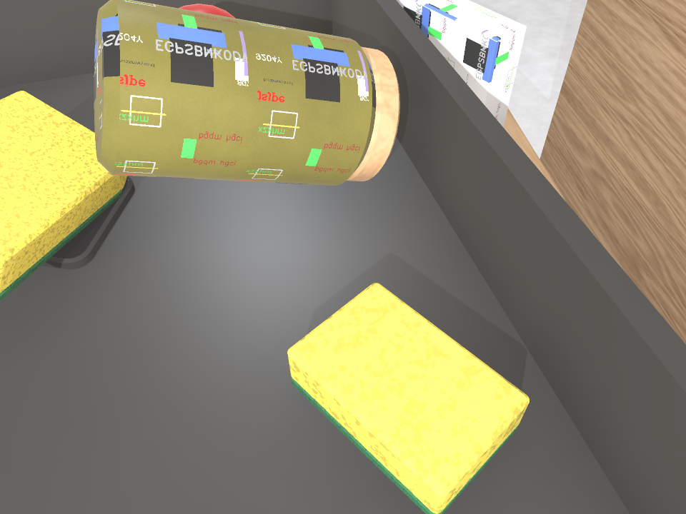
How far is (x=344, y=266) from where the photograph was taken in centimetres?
31.3

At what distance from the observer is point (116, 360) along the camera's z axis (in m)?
0.275

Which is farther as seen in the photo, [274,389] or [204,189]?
[204,189]

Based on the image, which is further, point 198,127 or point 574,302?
point 198,127

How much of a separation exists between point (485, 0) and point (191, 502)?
78.26 inches

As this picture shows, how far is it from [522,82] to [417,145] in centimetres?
135.2

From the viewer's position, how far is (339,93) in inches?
11.45

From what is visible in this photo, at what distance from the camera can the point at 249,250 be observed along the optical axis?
0.322 metres

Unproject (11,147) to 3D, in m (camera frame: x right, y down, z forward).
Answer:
(-0.162, -0.054, 0.284)

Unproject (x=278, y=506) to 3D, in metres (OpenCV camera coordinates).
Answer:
(-0.025, 0.098, 0.229)

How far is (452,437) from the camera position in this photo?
0.218 meters

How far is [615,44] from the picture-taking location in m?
0.867

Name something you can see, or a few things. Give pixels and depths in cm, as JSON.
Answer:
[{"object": "jar", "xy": [237, 99], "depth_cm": 26.9}]

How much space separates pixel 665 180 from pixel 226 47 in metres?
0.723

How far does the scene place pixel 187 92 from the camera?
259 millimetres

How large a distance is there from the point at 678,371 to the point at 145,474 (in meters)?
0.202

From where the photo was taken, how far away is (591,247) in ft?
0.730

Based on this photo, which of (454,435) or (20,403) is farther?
(20,403)
